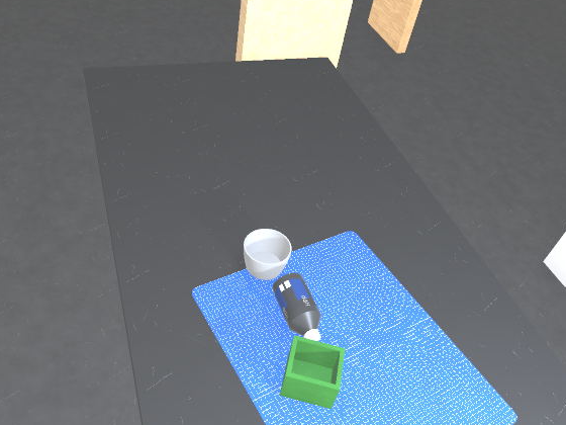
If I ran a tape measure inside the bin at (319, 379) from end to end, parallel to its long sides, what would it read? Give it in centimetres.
7.9
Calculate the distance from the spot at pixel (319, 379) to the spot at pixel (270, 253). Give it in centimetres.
31.6
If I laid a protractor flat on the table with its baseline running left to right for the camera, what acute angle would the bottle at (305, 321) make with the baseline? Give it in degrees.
69
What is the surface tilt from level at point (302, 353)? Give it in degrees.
90
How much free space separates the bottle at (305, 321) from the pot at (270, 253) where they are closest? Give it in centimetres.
3.2
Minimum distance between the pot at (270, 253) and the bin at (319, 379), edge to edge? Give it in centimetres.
17.2
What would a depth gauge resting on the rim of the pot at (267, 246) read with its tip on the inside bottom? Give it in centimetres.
6.1
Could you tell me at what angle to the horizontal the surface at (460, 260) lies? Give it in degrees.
0
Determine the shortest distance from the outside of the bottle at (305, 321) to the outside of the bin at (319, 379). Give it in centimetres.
1.9
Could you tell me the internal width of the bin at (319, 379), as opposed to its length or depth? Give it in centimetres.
6.7
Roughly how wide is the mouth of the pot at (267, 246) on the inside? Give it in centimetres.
9.6
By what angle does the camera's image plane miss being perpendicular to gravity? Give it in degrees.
46
